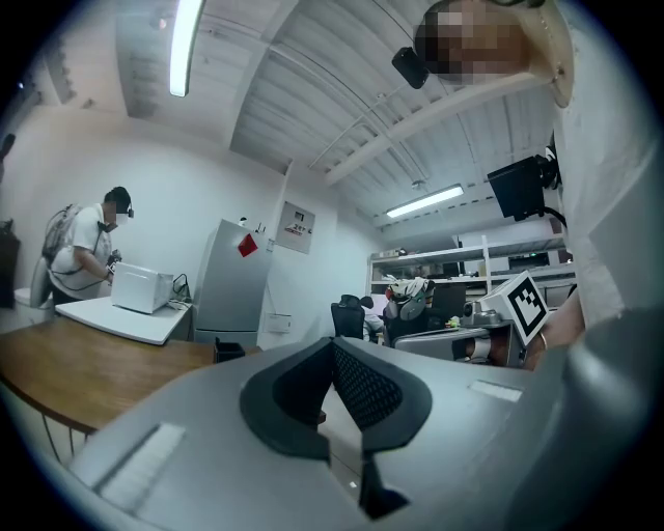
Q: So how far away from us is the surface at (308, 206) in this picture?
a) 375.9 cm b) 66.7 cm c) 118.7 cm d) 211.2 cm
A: d
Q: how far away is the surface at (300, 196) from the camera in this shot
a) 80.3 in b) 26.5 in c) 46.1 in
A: a
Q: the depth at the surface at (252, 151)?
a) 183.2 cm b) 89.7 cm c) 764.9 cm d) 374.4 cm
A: a
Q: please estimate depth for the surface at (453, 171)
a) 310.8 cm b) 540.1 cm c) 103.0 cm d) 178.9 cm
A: d
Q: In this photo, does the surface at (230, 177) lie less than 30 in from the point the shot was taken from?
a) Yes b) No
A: b
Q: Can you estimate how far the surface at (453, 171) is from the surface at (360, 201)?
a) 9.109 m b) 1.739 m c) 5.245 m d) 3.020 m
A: b
